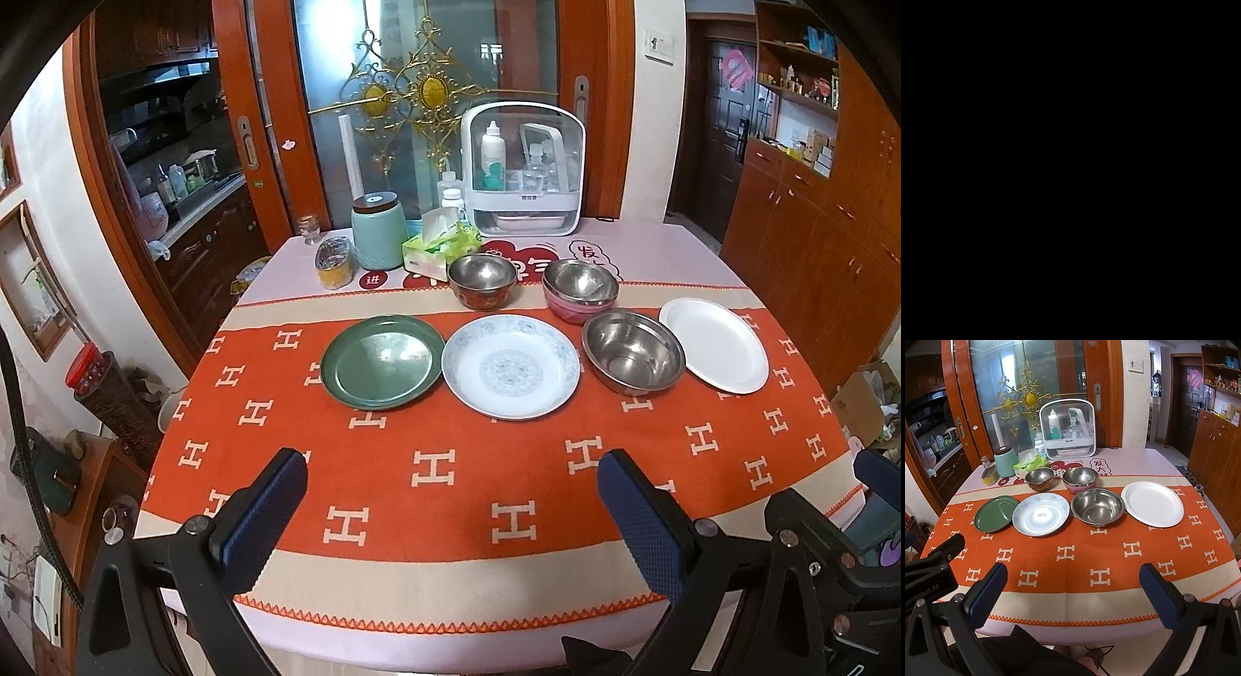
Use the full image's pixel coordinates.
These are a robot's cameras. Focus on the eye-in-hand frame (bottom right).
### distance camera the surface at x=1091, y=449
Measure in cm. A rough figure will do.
75 cm.

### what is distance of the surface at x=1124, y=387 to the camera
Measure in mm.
617 mm.

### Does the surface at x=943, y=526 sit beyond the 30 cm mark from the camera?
Yes.

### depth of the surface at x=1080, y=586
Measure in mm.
323 mm.

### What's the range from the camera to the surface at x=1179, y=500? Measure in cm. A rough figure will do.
47 cm.

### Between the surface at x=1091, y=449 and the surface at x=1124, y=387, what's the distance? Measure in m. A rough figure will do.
0.41 m.

